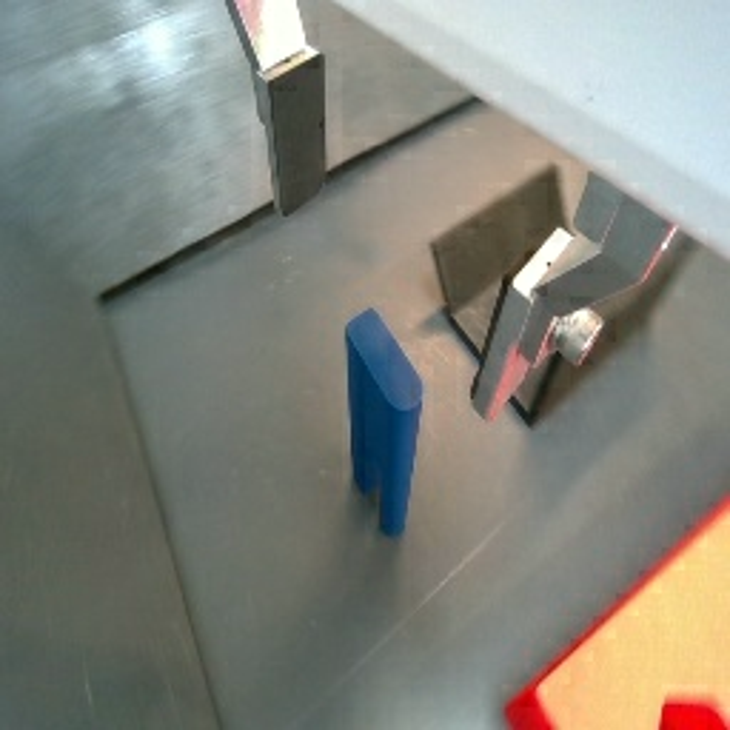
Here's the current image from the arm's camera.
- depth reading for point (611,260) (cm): 9
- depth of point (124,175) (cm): 32
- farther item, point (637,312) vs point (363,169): point (363,169)
